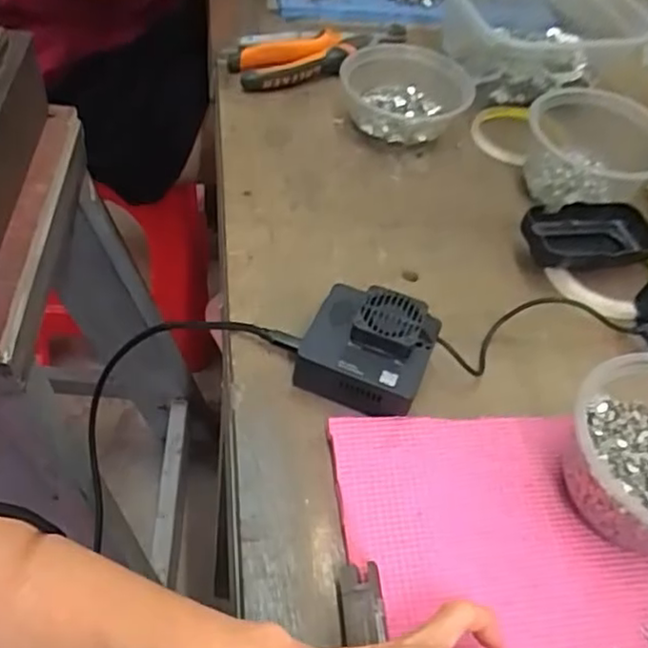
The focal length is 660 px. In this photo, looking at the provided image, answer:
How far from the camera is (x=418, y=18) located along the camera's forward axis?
763 millimetres

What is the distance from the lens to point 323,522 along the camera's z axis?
14.69 inches

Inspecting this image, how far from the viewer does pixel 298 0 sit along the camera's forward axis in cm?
73.8

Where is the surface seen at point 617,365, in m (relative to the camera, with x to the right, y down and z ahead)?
(0.165, 0.025, 0.391)

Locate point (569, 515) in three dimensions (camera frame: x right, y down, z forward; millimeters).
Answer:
(142, 112, 390)

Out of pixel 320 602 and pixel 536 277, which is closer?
pixel 320 602

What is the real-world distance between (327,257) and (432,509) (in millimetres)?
219

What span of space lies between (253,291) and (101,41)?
0.53m

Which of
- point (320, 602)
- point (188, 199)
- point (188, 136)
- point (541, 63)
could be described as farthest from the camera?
point (188, 199)

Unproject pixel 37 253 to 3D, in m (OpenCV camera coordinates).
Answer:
(-0.239, -0.059, 0.538)

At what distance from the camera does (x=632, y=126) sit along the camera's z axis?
596mm

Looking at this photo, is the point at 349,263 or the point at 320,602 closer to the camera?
the point at 320,602

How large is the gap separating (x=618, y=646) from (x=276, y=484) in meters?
0.20

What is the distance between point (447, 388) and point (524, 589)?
138 mm

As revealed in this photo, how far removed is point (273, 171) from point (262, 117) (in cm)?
7.9

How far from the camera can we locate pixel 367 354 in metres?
0.42

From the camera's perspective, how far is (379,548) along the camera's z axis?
0.36m

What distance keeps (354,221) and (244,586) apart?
31.6cm

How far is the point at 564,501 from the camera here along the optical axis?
1.293 ft

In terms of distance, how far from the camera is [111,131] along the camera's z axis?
0.84 m

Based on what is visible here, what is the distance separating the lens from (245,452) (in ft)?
1.31

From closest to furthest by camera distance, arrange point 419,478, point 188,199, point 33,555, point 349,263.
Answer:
point 33,555 → point 419,478 → point 349,263 → point 188,199
